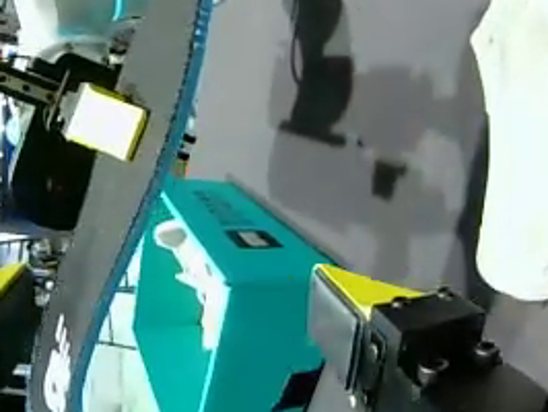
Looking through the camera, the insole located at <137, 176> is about 154 millimetres away.
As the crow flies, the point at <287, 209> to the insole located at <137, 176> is 435 millimetres.
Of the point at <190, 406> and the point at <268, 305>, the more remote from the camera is the point at <190, 406>.
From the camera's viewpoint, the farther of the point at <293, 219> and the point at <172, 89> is the point at <293, 219>.
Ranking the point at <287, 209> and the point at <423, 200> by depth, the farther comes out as the point at <287, 209>.
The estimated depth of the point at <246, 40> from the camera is 715 millimetres.
